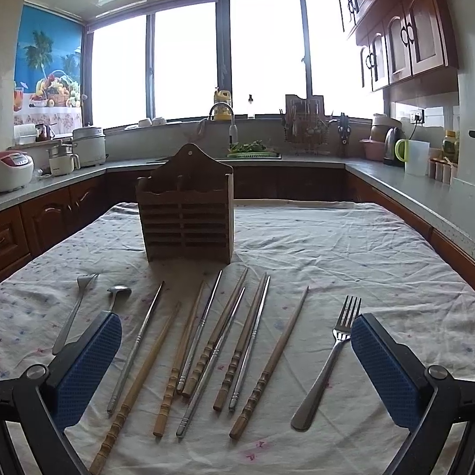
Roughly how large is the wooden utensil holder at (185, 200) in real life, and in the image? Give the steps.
Actual span ≈ 18.8 cm
Opposite edges: (184, 257), (185, 144)
Apparent span = √((185 - 184)² + (257 - 144)²) = 113 px
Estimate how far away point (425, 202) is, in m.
0.57
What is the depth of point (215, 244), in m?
0.43
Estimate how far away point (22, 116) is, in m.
1.41
